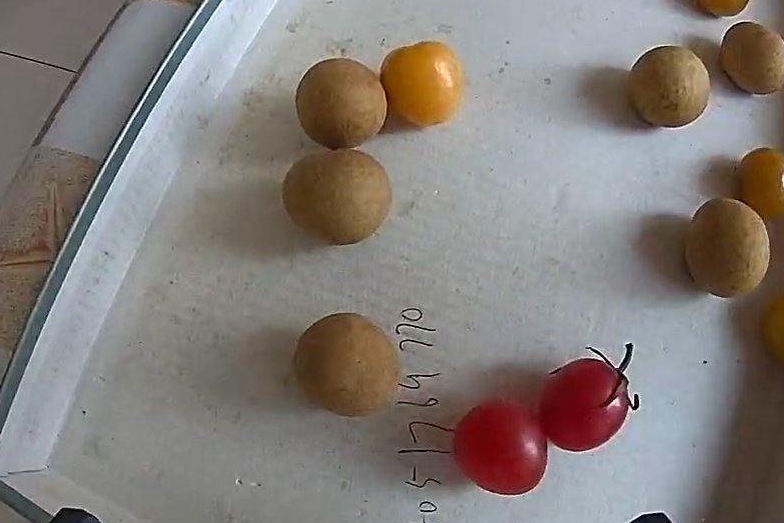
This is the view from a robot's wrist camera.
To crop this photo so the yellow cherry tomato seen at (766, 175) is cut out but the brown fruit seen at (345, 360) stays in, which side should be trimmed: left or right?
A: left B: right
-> B
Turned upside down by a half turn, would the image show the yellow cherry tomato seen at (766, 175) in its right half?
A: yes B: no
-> B
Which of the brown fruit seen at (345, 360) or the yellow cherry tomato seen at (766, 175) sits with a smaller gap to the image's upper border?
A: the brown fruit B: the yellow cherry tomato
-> B
